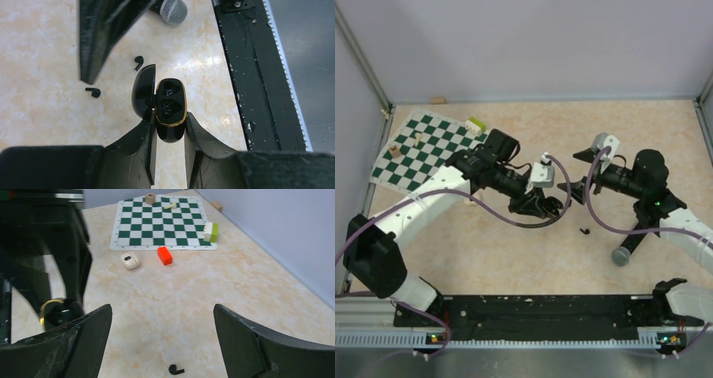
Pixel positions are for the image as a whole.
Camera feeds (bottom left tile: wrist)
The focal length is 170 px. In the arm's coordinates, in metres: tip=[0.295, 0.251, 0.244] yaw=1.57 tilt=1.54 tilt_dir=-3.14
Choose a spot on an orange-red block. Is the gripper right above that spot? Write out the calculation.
Orange-red block: at (165, 255)
Where the gripper would land: (154, 368)
Gap right in the picture ≈ 0.016 m
Gap up in the picture ≈ 0.284 m
Picture right, in the arm's axes = (cos(yaw), sin(yaw)) = (cos(1.57), sin(1.57)) = (0.001, 1.000)
Picture up, in the arm's axes = (-sin(yaw), cos(yaw)) = (-1.000, 0.001)
Move = gap right × picture right + gap up × picture up = 0.016 × (0.001, 1.000) + 0.284 × (-1.000, 0.001) = (-0.284, 0.016) m
New position = tip + move = (0.295, 0.251) + (-0.284, 0.016) = (0.011, 0.267) m
Distance to move = √((-0.284)² + 0.016²) = 0.284 m
Lined up (within 0.02 m)? 0.284 ≥ 0.02, so no
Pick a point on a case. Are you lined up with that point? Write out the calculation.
Case: at (53, 311)
Where the gripper would land: (154, 368)
Gap right in the picture ≈ -0.100 m
Gap up in the picture ≈ 0.001 m
Picture right, in the arm's axes = (cos(yaw), sin(yaw)) = (cos(1.57), sin(1.57)) = (0.001, 1.000)
Picture up, in the arm's axes = (-sin(yaw), cos(yaw)) = (-1.000, 0.001)
Move = gap right × picture right + gap up × picture up = -0.100 × (0.001, 1.000) + 0.001 × (-1.000, 0.001) = (-0.001, -0.100) m
New position = tip + move = (0.295, 0.251) + (-0.001, -0.100) = (0.294, 0.151) m
Distance to move = √((-0.001)² + (-0.100)²) = 0.100 m
Lined up (within 0.02 m)? 0.100 ≥ 0.02, so no
